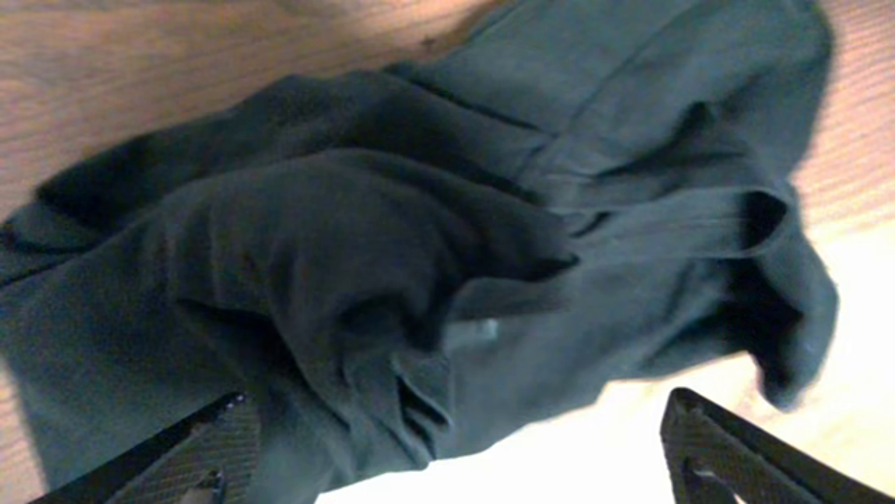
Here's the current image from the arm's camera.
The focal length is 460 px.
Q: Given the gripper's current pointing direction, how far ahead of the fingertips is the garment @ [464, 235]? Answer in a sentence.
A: To be level with the garment @ [464, 235], the gripper must still advance 5.2 centimetres.
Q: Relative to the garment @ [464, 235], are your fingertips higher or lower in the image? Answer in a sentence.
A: The fingertips are lower in the image.
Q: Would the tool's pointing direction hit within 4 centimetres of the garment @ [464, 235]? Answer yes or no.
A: Yes
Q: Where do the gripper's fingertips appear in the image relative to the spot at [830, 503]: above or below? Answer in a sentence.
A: The gripper's fingertips appear above the spot at [830, 503] in the image.
